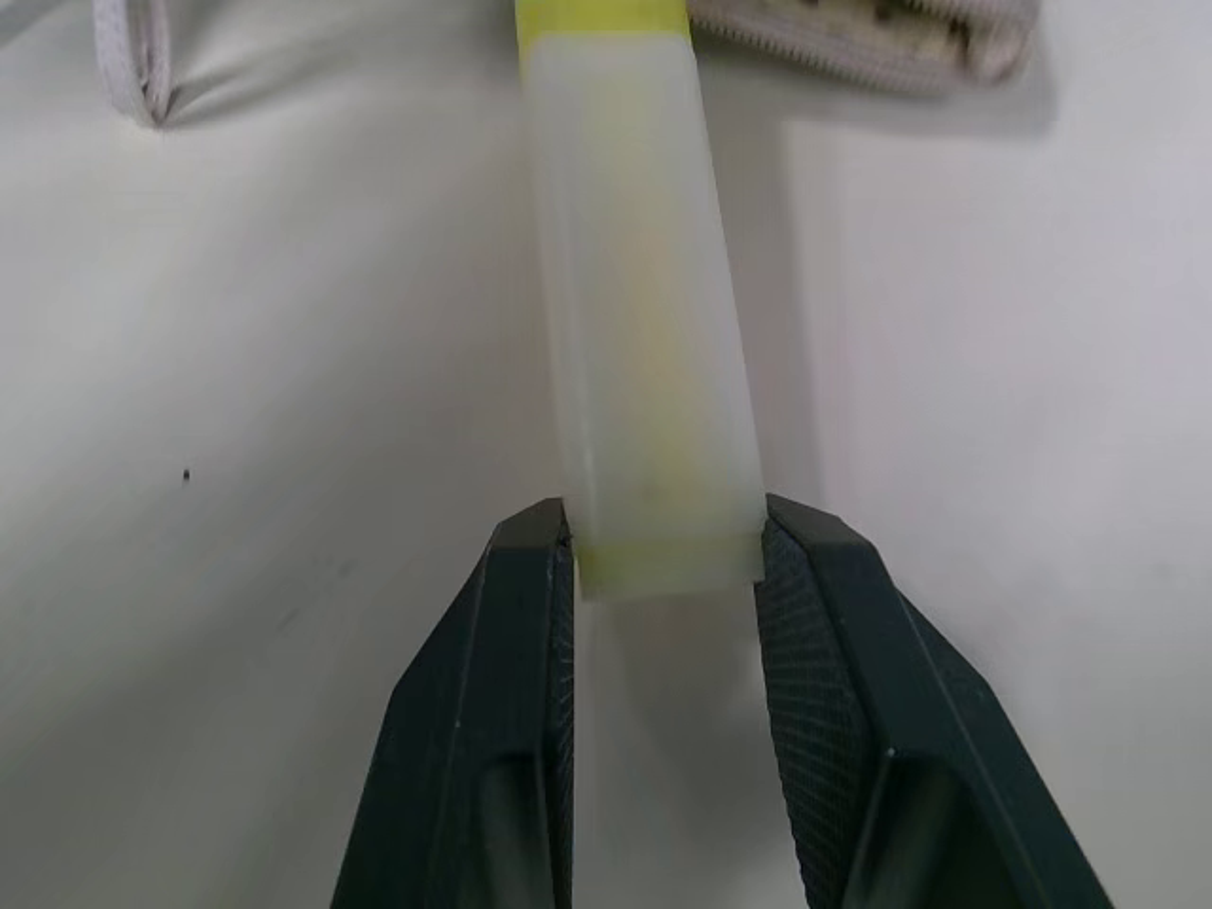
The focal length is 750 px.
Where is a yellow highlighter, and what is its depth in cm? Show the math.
Location: (654, 411)
Edge pixels: (547, 301), (729, 282)
Span in the image = √((729 - 547)² + (301 - 282)²) = 183 px
Physical span ≈ 2.2 cm
Distance from the camera = focal length × physical span / span in the image = 750 × 2.2 / 183 = 9.0 cm
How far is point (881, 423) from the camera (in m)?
0.13
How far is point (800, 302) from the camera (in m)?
0.14
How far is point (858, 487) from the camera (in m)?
0.12
